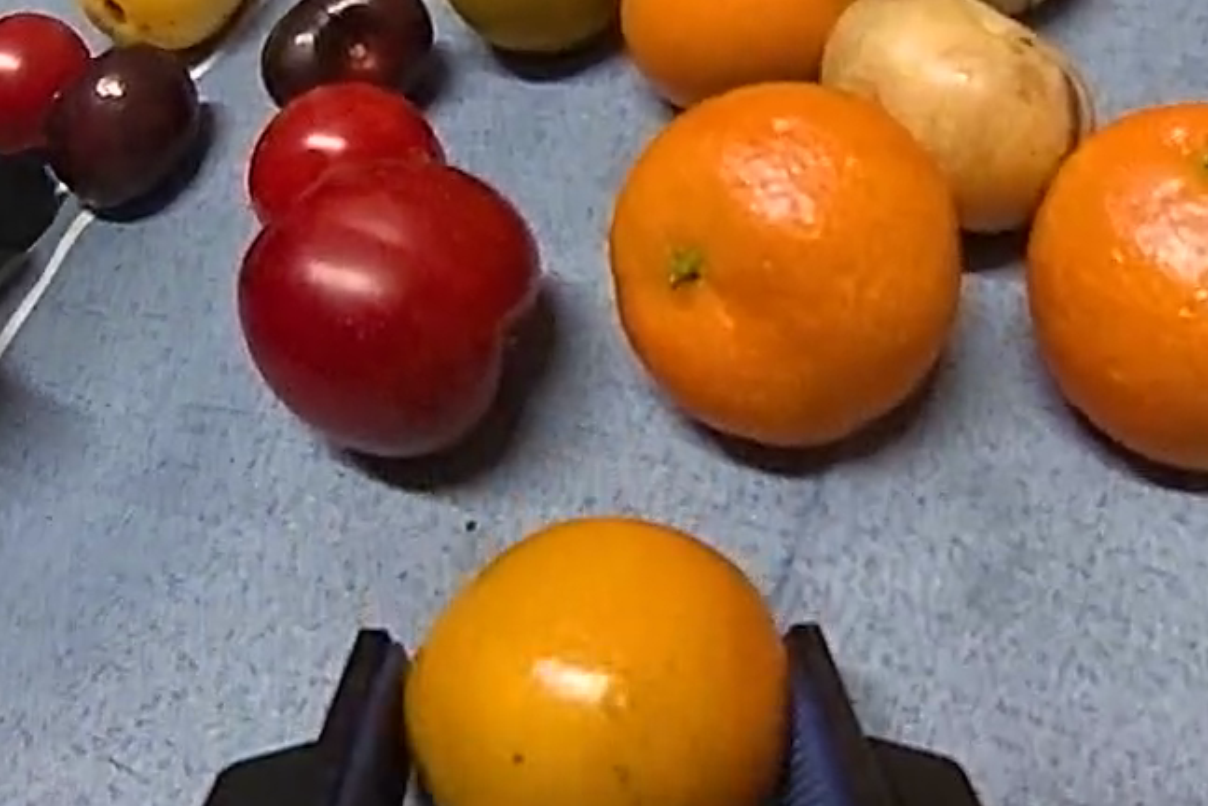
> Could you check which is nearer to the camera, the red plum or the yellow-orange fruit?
yellow-orange fruit
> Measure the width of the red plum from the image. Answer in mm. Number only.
37
